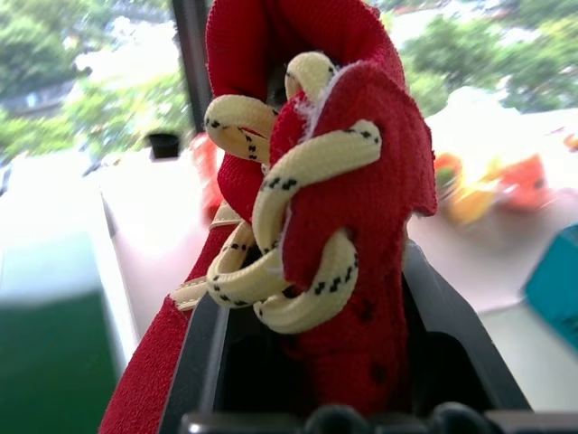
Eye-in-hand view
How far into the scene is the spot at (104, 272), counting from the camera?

Roughly 0.272 m.

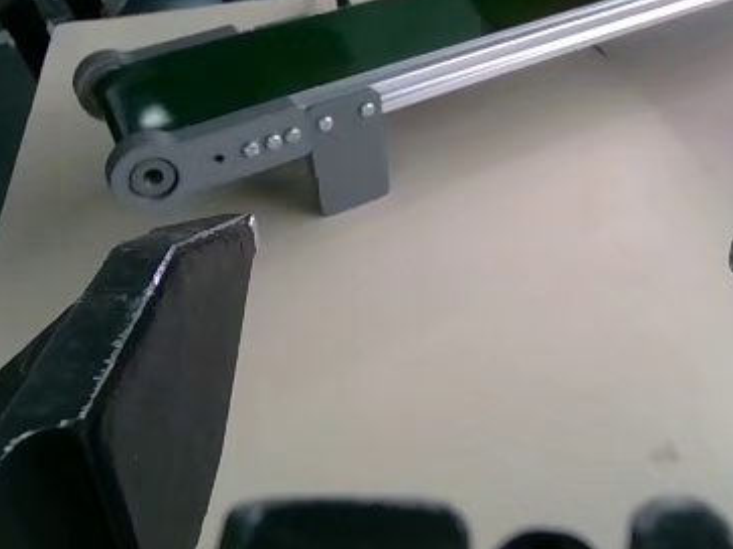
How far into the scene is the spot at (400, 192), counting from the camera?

Roughly 0.444 m.

